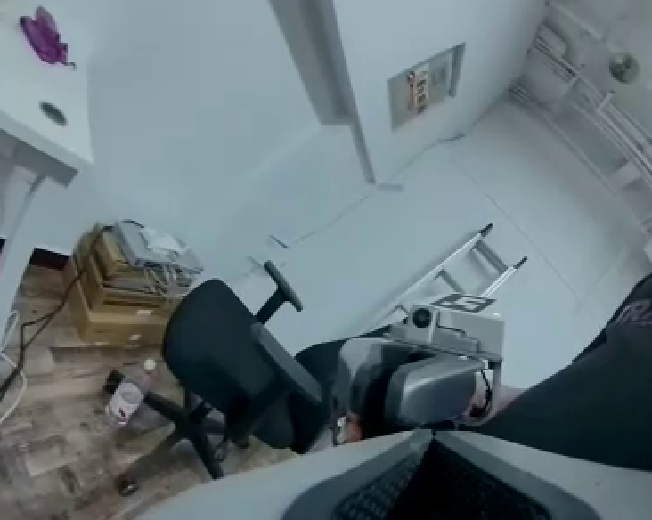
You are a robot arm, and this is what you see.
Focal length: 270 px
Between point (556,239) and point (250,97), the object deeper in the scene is point (556,239).
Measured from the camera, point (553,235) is 1.6 m away.
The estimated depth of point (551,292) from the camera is 1.5 m.
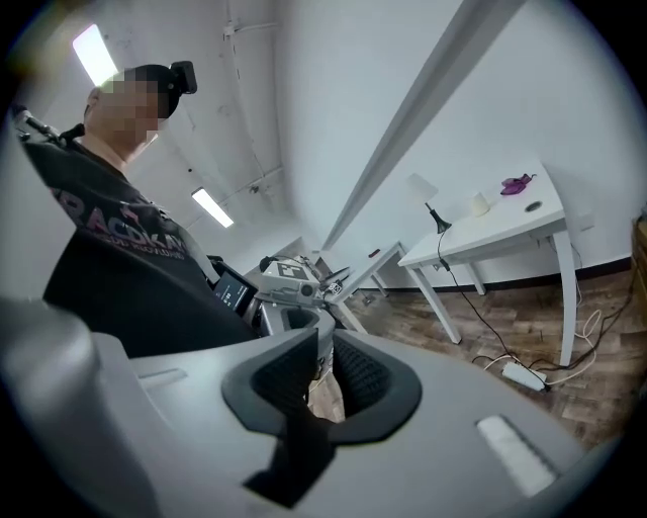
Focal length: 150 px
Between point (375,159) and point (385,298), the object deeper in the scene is point (385,298).
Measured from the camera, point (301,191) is 2.6 m away.
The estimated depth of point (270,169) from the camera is 2.5 m.
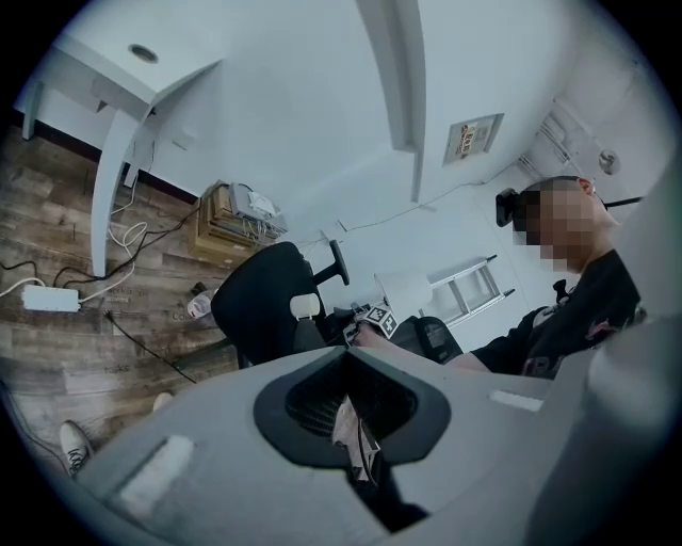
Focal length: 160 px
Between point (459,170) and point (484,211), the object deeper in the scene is point (484,211).
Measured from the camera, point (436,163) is 1.0 m away.
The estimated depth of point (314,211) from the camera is 1.3 m.
